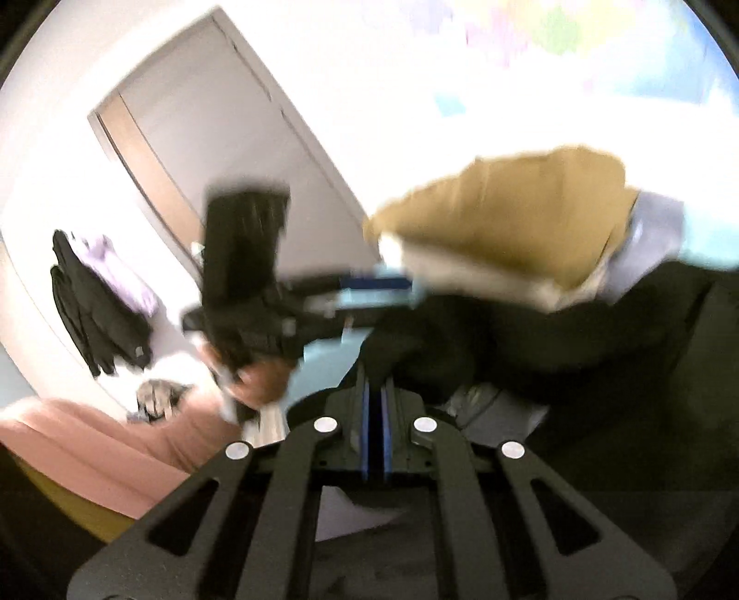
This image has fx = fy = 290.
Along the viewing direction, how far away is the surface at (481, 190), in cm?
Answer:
24.9
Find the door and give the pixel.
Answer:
(221, 153)
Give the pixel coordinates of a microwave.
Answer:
Not visible
